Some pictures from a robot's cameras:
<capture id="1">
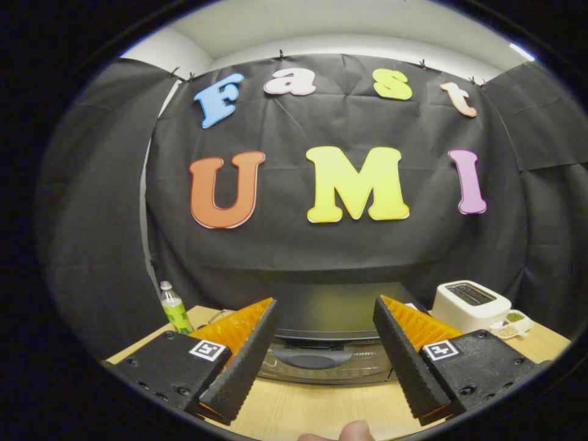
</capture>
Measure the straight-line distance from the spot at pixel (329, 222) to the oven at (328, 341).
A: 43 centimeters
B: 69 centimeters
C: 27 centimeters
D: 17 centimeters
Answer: A
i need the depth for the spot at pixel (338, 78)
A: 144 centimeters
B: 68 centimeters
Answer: B
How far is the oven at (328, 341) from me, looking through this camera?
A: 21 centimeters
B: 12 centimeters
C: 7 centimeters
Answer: A
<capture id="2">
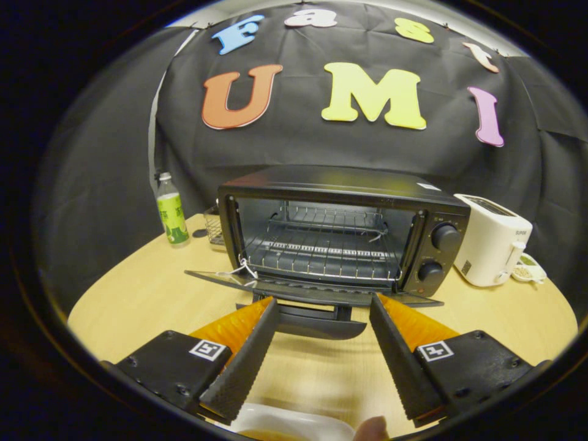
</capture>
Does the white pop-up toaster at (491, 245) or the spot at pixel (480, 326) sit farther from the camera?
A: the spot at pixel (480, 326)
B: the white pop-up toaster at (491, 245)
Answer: B
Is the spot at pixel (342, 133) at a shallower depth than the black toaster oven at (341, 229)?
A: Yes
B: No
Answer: B
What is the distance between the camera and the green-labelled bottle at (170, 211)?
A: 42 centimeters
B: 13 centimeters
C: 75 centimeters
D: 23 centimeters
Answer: A
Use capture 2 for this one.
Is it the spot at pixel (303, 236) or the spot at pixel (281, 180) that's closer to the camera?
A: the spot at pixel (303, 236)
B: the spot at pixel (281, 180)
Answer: B
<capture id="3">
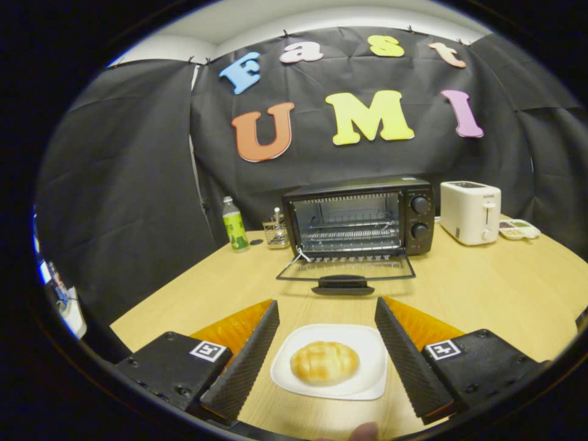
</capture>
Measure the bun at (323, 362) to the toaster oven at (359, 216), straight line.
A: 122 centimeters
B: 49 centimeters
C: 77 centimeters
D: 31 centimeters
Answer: B
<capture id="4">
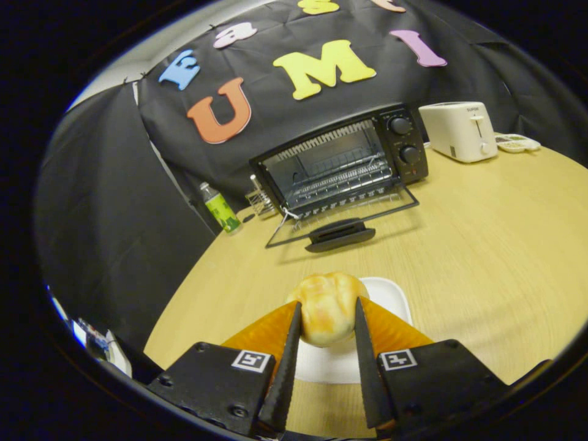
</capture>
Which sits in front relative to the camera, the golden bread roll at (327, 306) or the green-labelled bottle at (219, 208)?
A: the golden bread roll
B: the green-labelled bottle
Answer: A
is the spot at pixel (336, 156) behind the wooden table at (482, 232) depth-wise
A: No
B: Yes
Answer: B
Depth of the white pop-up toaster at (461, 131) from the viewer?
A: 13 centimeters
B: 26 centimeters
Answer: B
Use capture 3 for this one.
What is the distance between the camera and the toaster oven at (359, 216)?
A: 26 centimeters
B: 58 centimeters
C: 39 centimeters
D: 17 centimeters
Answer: B
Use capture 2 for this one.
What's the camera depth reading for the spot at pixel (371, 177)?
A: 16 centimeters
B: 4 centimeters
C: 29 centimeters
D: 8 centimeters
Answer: C
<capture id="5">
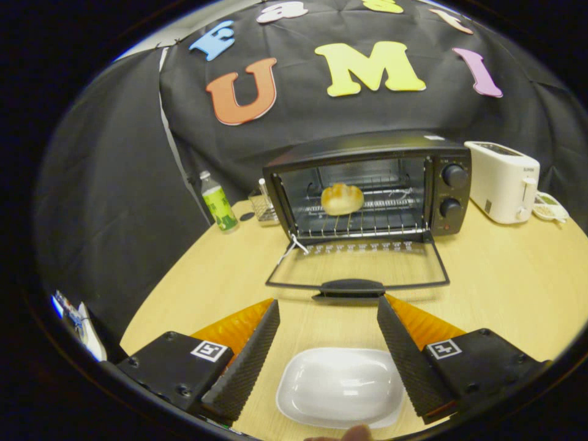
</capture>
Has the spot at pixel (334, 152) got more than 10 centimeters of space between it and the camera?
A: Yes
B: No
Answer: A
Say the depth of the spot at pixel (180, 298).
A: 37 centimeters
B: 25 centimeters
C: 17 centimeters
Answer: A
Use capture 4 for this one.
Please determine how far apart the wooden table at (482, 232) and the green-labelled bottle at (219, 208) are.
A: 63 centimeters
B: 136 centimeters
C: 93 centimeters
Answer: A
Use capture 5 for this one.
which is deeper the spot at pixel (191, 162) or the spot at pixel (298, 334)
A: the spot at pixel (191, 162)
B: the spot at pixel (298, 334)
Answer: A
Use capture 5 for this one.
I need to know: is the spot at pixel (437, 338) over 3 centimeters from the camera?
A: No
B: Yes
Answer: B
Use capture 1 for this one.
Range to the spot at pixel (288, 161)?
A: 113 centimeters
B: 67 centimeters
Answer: B
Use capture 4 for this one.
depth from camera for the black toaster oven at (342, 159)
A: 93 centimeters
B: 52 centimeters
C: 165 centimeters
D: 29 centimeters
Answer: B
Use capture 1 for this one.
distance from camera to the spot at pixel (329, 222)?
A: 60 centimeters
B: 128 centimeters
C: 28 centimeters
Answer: A
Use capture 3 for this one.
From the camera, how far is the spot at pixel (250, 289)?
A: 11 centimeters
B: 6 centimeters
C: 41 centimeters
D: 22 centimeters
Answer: C
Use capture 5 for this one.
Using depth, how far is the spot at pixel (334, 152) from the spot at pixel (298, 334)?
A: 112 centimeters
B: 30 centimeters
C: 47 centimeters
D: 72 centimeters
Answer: B
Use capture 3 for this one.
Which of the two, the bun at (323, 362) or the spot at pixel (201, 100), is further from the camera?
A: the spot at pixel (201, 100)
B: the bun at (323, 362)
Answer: A
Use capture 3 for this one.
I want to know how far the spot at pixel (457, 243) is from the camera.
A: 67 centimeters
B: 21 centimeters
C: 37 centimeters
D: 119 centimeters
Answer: C
